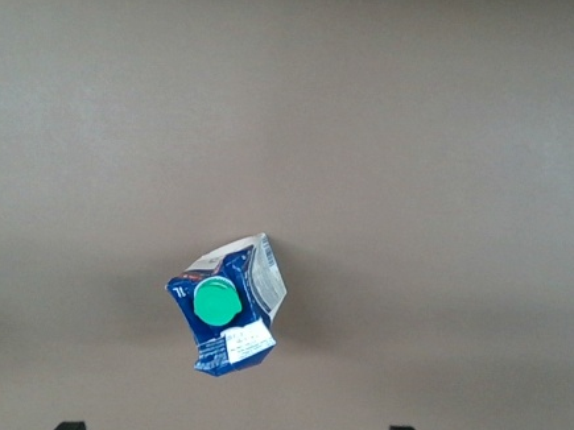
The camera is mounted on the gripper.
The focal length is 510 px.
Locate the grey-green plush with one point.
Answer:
There isn't a grey-green plush in this view.
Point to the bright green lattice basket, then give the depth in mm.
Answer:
I can't tell, because I don't see any bright green lattice basket.
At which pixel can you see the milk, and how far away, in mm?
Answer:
(x=227, y=306), 347 mm
